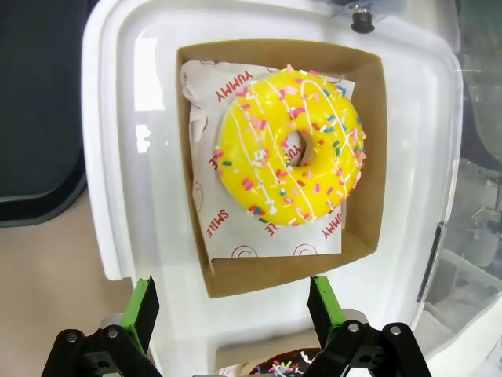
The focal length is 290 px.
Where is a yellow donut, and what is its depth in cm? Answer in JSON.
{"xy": [283, 104], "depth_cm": 15.7}
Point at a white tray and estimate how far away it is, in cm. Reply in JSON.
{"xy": [133, 37], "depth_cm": 14.9}
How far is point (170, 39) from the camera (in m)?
0.155
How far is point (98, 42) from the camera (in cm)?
12.8
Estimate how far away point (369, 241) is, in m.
0.203
